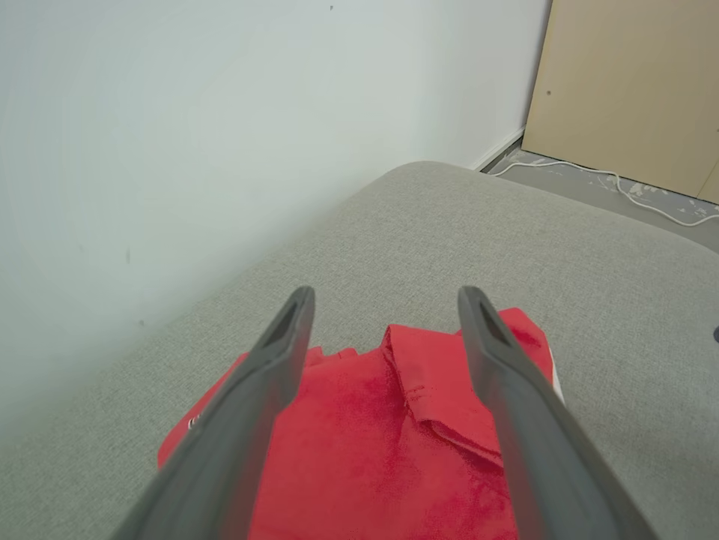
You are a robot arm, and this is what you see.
The surface at (269, 205) and the surface at (472, 139) sit about 66.3 cm from each other.
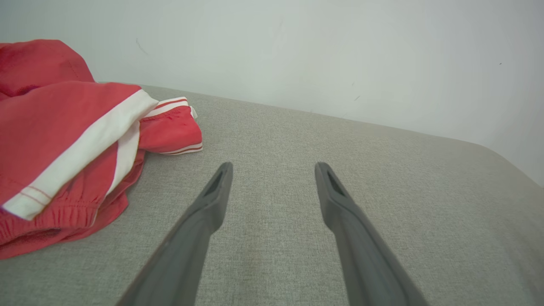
The surface at (439, 116) and the surface at (212, 267) sit about 79.4 cm from each other.
